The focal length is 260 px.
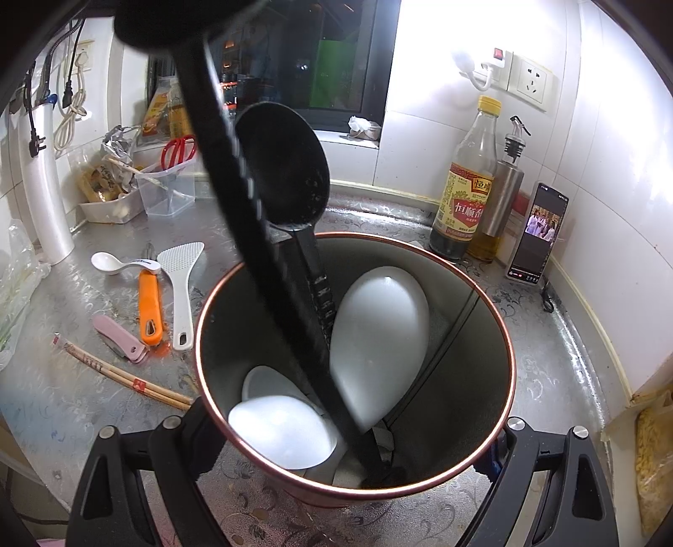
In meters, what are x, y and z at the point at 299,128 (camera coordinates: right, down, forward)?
(-0.016, -0.066, 0.086)

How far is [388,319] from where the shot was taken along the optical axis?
87 millimetres

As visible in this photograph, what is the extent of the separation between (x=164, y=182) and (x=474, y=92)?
530 millimetres

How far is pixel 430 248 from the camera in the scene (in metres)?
0.38

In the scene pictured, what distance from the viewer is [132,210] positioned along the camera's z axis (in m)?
0.36

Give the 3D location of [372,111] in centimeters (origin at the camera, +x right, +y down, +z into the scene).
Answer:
(5.9, -35.2, 40.1)

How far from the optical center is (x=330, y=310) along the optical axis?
0.10m

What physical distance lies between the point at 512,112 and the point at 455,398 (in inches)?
17.89

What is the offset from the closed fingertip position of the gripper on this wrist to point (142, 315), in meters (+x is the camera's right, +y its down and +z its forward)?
(-0.202, -0.017, 0.075)

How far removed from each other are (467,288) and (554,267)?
0.40 m

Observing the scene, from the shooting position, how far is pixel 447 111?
0.31 meters

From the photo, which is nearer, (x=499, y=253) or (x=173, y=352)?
(x=173, y=352)

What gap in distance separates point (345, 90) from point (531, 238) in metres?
0.44

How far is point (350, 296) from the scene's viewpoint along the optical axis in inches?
3.60

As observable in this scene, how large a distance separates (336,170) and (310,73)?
0.25m

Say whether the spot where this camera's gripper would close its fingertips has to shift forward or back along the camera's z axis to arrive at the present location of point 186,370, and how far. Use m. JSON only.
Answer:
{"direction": "forward", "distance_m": 0.057}

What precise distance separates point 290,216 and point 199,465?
94 millimetres

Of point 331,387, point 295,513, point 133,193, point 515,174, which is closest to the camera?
point 331,387

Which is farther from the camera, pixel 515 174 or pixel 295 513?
pixel 515 174

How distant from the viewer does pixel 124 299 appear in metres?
0.23

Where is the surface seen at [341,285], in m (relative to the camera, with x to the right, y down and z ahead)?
(0.000, -0.004, 0.107)

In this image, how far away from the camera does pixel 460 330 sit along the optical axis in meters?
0.09

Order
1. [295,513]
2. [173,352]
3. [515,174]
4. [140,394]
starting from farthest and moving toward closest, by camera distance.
1. [515,174]
2. [173,352]
3. [140,394]
4. [295,513]

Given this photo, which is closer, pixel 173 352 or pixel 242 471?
pixel 242 471

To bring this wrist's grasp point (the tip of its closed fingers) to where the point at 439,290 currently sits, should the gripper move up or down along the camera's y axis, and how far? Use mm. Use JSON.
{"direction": "up", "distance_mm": 39}

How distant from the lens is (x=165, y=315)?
22.4cm

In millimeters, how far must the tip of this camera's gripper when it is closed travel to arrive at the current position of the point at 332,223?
312
